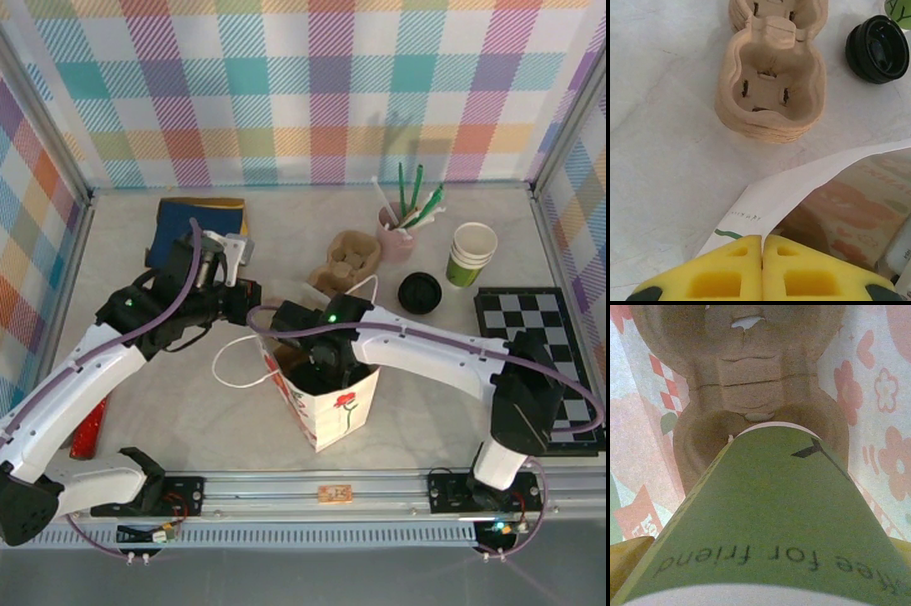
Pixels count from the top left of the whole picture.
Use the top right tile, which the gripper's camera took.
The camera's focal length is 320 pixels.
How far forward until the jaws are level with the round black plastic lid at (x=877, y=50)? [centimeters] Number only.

38.1

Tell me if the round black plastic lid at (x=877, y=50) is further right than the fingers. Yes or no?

Yes.

